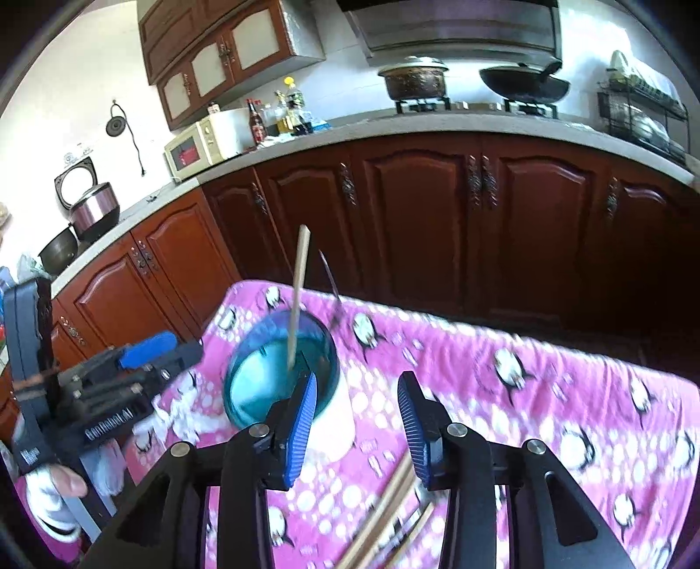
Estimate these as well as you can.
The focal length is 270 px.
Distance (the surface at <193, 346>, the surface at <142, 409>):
67 millimeters
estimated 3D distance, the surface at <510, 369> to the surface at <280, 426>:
268 millimeters
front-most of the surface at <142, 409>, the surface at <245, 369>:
The surface at <142, 409>
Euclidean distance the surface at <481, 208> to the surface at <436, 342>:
576 millimeters
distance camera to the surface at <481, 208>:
685 millimeters
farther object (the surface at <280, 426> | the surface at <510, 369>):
The surface at <510, 369>
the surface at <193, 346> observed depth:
170 millimeters
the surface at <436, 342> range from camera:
310 millimeters
